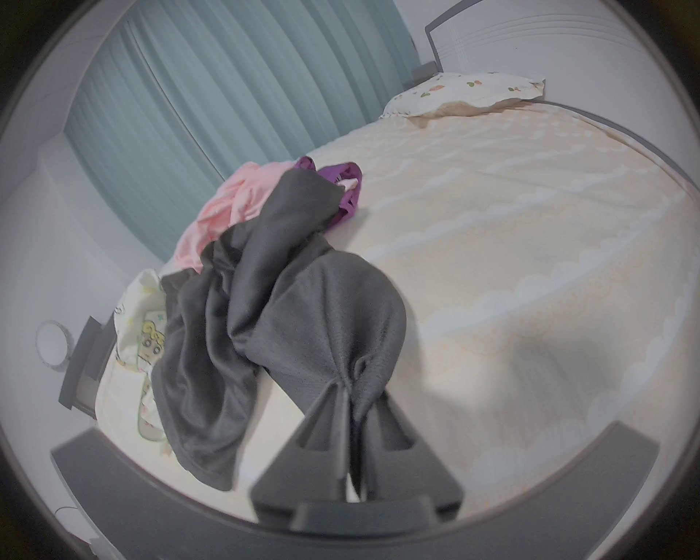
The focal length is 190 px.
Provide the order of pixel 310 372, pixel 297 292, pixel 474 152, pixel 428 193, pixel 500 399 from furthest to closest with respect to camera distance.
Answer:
pixel 474 152 > pixel 428 193 > pixel 297 292 > pixel 310 372 > pixel 500 399

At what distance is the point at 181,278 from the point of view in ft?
0.608

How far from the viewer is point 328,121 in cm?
107.7

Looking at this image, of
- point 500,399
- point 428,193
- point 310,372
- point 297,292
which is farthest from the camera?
point 428,193

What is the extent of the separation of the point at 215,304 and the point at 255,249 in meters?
0.066

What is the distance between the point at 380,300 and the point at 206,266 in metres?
0.209

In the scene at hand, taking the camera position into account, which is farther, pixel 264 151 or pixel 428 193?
pixel 264 151

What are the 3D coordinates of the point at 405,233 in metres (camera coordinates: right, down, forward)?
(0.049, -0.041, 0.156)

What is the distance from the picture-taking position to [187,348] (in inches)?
4.70

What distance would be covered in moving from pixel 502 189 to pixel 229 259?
0.297 meters

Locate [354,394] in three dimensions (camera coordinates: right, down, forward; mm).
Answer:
(2, 49, 75)

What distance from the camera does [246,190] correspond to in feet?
0.740

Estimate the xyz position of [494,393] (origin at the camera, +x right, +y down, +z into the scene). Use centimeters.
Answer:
(6.6, 5.1, 6.4)

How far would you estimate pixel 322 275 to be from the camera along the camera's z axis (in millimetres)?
112

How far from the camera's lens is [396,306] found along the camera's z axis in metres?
0.102

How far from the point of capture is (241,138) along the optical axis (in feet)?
3.540

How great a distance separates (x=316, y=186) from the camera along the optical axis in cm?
15.1

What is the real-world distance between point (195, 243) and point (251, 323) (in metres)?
0.198

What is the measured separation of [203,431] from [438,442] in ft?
0.498

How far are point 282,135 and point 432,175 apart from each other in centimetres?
142.5

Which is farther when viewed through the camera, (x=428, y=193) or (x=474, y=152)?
(x=474, y=152)

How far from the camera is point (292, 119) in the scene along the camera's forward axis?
3.399ft

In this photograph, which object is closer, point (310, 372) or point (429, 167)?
point (310, 372)
